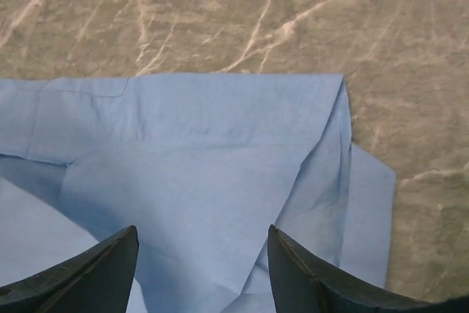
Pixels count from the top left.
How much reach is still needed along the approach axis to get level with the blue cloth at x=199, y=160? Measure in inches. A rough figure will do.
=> Approximately 5 in.
